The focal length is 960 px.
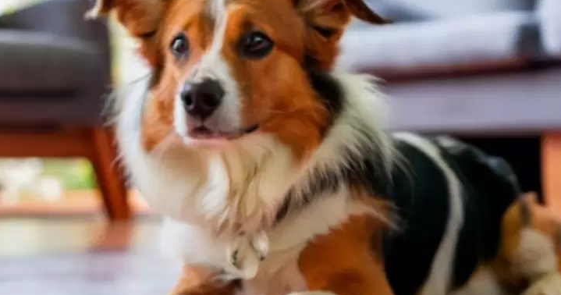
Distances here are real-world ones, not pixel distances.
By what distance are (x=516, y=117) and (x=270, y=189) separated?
2.31 meters

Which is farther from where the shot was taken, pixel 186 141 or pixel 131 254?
pixel 131 254

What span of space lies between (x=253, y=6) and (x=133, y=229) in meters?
2.44

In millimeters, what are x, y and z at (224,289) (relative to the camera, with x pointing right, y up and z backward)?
(-96, -242, -1645)

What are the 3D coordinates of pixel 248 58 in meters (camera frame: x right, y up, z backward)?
(-0.06, 0.15, -1.66)

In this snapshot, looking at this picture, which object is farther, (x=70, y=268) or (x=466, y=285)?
(x=70, y=268)

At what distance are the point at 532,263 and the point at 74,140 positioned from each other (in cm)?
263

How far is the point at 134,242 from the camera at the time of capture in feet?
11.3

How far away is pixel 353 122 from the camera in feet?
5.72

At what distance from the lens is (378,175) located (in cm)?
173

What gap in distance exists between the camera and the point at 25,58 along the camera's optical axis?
12.6ft

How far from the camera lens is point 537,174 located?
465 centimetres

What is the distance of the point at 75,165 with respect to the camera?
6.30m

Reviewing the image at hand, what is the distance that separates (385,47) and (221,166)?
7.98 ft

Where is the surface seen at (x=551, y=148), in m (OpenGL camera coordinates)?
(1.05, 0.00, -3.82)

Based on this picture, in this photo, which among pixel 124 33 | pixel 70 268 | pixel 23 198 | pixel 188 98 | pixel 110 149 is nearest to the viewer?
pixel 188 98

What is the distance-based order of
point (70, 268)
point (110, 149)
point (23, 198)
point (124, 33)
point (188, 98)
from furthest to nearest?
point (23, 198)
point (110, 149)
point (70, 268)
point (124, 33)
point (188, 98)

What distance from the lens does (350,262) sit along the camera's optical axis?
157 cm

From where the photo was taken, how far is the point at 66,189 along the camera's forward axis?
20.8ft

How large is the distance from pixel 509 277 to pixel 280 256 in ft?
2.73

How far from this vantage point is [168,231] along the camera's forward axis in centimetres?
182

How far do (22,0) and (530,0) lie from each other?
2.21m

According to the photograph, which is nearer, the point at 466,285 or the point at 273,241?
the point at 273,241
